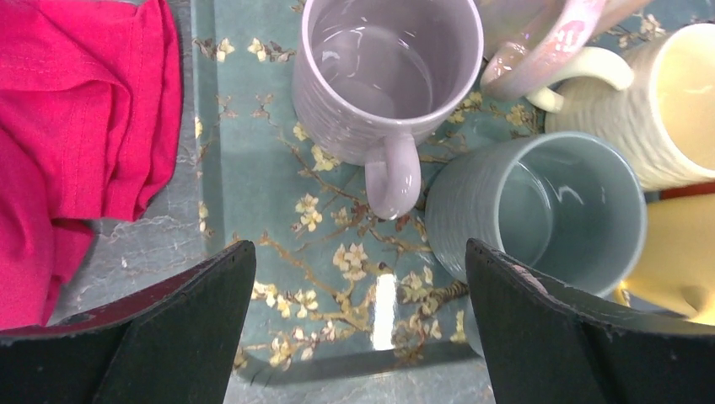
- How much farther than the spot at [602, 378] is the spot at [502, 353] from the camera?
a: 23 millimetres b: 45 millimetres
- b
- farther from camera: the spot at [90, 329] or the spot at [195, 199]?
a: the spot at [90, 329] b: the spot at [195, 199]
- b
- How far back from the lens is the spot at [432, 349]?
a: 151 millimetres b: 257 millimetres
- b
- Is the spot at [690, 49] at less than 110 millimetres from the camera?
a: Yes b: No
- b
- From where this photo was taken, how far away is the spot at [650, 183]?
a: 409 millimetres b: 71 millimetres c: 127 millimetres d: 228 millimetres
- d
